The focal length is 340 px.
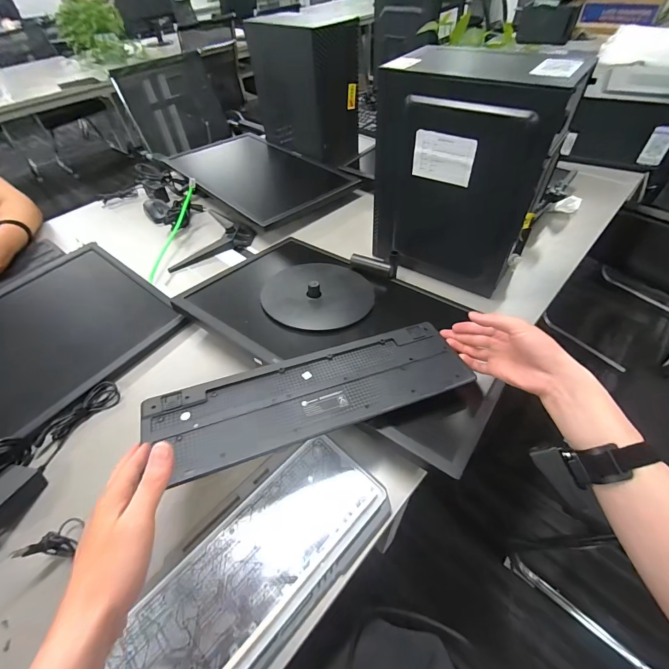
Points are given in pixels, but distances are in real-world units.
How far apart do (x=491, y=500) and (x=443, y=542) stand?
21.1cm

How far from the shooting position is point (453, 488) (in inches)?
43.55

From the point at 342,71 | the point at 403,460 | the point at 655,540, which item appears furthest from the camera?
the point at 342,71

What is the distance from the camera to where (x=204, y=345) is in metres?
0.633

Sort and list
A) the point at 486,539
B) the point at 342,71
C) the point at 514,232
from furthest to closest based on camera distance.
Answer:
1. the point at 486,539
2. the point at 342,71
3. the point at 514,232

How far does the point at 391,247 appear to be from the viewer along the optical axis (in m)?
0.722

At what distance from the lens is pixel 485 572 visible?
1.003 m

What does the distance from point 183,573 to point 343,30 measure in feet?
3.793

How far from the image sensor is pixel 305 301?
62.3 cm

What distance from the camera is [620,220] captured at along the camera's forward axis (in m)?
1.349

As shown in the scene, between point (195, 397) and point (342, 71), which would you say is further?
point (342, 71)

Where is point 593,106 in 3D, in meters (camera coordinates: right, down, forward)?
(0.799, -0.702, 1.044)

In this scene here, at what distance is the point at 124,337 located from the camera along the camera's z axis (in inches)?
26.82

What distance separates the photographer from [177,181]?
1.057 meters

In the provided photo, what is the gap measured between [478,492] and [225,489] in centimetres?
95.1

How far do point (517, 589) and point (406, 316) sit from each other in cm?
94.6

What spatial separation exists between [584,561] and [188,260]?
1.345 m

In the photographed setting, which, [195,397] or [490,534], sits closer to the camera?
[195,397]

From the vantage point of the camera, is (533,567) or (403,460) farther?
(533,567)

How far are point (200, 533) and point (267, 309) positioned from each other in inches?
13.90

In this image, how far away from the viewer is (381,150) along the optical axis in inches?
24.36

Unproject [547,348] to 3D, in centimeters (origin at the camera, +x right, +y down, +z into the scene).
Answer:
(24.6, 1.6, 38.7)

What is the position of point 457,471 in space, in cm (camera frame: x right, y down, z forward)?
(14.4, 16.2, 39.6)
